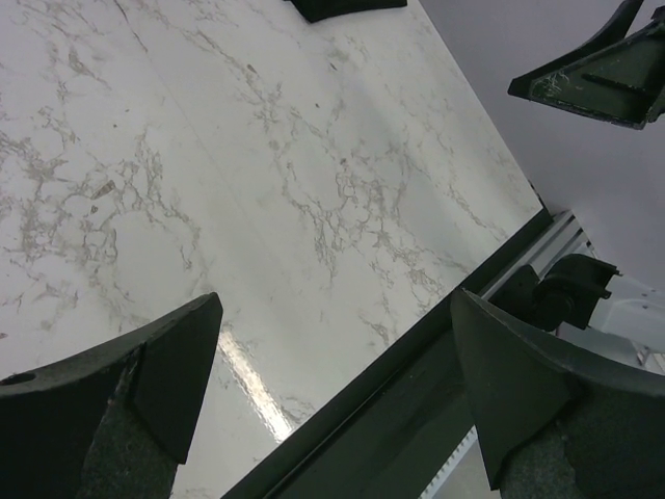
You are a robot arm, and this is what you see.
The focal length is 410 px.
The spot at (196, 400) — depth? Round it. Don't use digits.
Thirteen centimetres.
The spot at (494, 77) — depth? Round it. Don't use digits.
Seventy-five centimetres.
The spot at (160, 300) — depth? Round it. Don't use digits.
Thirty-eight centimetres.
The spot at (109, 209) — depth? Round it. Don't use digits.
Thirty-eight centimetres.
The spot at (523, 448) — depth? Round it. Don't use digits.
Nine centimetres.
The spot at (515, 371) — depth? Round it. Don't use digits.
Ten centimetres.
